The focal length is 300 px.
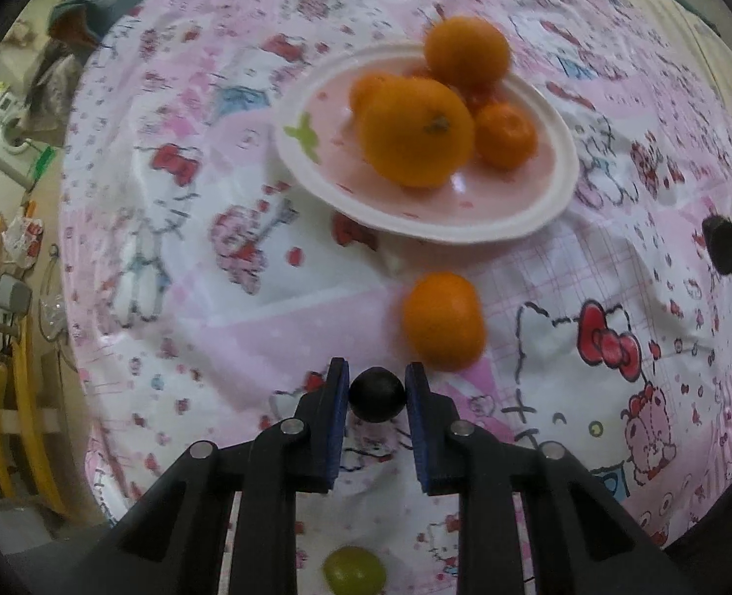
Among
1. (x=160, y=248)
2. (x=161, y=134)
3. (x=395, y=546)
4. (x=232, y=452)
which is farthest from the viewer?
(x=161, y=134)

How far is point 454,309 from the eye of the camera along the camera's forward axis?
11.8 centimetres

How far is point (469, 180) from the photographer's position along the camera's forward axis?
0.554 ft

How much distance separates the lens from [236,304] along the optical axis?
14.8 cm

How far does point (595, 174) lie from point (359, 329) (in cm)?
19.3

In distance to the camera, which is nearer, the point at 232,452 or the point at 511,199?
the point at 232,452

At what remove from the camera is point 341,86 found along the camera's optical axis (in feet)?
0.610

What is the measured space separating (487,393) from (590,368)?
0.213 ft

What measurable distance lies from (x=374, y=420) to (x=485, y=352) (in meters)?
0.068

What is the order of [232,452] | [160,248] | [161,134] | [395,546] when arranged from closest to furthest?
1. [232,452]
2. [395,546]
3. [160,248]
4. [161,134]

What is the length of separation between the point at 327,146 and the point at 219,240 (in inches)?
3.47

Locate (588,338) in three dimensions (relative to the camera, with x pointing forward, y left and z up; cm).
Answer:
(13.7, -12.6, -2.4)

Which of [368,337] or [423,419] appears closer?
[423,419]

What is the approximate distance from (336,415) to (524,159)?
0.572 ft

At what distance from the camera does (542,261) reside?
14.8cm

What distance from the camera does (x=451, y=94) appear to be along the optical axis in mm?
125

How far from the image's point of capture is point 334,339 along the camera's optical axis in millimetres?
146

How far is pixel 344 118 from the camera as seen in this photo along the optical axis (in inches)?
7.22

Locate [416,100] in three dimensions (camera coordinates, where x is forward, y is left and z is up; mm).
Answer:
(121, -23, 93)

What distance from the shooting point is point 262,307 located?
0.488ft

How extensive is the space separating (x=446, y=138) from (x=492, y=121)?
2.00 inches

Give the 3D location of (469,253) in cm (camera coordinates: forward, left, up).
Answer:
(15.4, -5.5, 2.4)

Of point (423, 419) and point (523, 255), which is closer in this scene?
point (423, 419)
